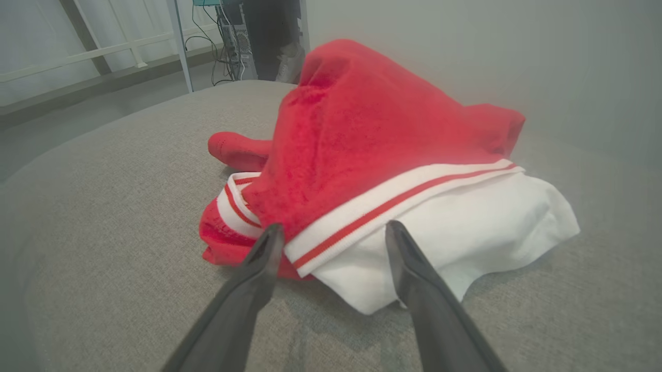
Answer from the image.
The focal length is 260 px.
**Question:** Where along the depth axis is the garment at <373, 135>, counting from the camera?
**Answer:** 0.129 meters

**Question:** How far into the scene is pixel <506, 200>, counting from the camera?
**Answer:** 0.130 meters

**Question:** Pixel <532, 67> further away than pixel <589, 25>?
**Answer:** yes

